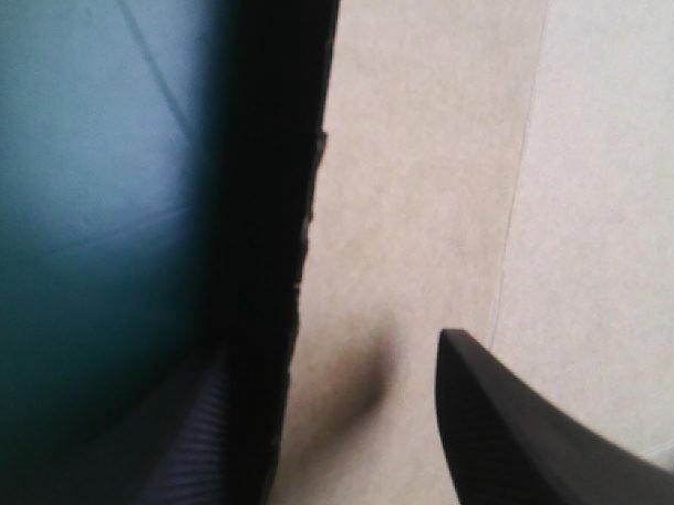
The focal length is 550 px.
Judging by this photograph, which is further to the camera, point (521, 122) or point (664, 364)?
point (664, 364)

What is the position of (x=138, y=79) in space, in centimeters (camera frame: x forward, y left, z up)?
(10.6, 3.9, 3.4)

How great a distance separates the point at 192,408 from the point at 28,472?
47mm

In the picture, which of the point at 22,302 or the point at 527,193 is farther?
the point at 527,193

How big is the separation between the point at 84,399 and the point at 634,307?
0.714ft

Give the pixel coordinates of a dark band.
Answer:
[268,212]

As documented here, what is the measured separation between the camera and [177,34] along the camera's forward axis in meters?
0.11

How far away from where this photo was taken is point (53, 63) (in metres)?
0.10

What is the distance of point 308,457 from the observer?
0.12m

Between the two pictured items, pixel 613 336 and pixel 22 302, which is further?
pixel 613 336

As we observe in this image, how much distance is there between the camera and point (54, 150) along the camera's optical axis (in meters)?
0.10

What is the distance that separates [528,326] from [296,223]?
0.11 m

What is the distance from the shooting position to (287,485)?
0.402 ft

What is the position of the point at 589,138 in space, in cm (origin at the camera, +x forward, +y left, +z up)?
(19.4, -8.9, 4.0)

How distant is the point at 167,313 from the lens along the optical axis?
0.391 feet

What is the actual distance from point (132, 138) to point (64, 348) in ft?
0.14

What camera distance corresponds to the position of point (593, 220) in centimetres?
20.7

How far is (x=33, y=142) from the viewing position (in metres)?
0.10
